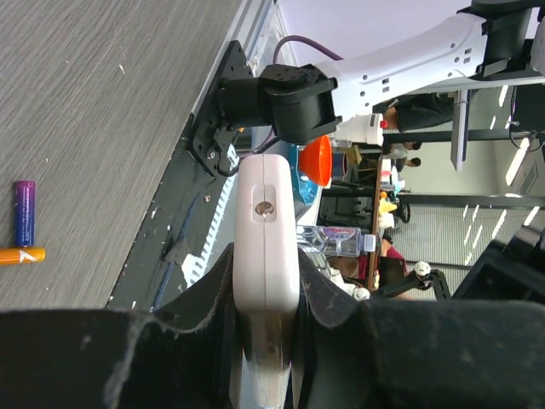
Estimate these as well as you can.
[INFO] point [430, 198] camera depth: 428.7cm.
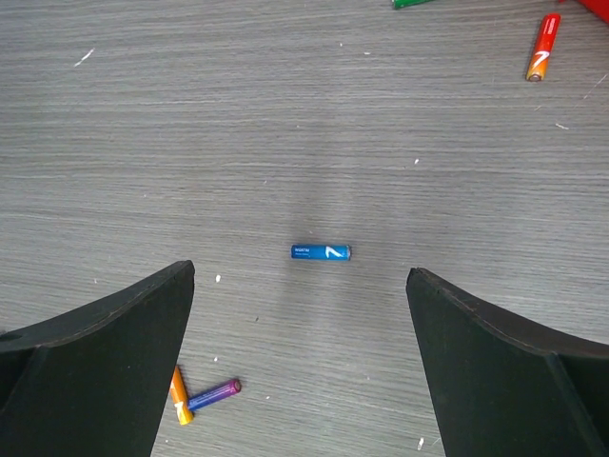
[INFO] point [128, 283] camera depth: 30.7cm.
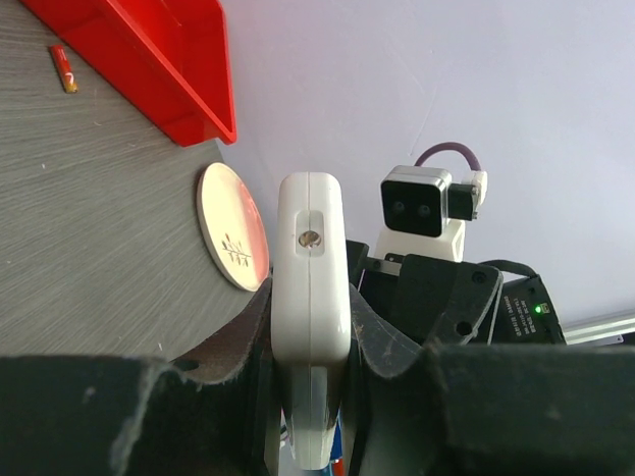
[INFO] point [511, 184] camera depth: 69.9cm.
